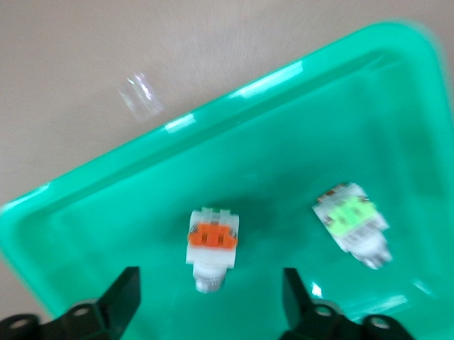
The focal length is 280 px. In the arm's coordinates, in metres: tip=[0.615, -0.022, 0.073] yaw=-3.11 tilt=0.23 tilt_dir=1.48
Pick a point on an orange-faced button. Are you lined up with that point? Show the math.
Orange-faced button: pixel (211, 246)
Going straight down, the gripper lands at: (216, 244)
Gap right in the image ≈ -0.003 m
Gap up in the image ≈ -0.001 m
Image right, in the arm's axes = (cos(yaw), sin(yaw)) = (cos(-3.11), sin(-3.11)) = (-1.000, -0.032)
Image up, in the arm's axes = (-sin(yaw), cos(yaw)) = (0.032, -1.000)
Move = gap right * image right + gap up * image up = -0.003 * (-1.000, -0.032) + (-0.001) * (0.032, -1.000) = (0.003, 0.001) m
Goal = tip + move = (0.615, -0.022) + (0.003, 0.001) = (0.618, -0.021) m
Distance to move = sqrt(0.003^2 + 0.001^2) = 0.003 m
Lined up (within 0.02 m)? 0.003 < 0.02, so yes
